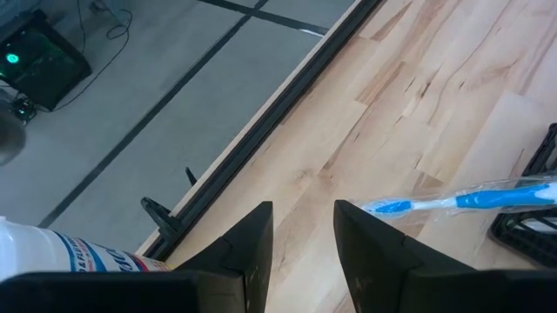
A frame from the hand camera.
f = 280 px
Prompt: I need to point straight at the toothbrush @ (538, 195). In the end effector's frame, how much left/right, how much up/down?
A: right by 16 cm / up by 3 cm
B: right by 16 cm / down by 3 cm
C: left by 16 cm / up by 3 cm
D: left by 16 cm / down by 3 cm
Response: B

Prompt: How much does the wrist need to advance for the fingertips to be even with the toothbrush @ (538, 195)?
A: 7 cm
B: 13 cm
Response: A

